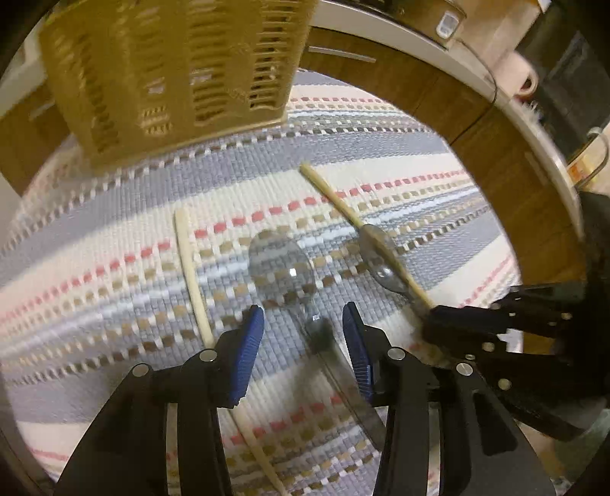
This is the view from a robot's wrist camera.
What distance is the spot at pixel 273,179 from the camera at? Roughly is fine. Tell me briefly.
16 centimetres from the camera.
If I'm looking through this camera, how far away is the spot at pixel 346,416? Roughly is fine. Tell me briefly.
Estimated at 11 centimetres.
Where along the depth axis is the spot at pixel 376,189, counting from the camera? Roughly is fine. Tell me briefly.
Maybe 18 centimetres.
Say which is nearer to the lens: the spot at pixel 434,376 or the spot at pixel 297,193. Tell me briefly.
The spot at pixel 434,376, I think.
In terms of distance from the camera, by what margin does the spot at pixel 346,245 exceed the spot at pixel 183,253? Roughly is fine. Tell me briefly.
3 centimetres behind.
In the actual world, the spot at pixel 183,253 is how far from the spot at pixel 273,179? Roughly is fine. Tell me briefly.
About 8 centimetres.
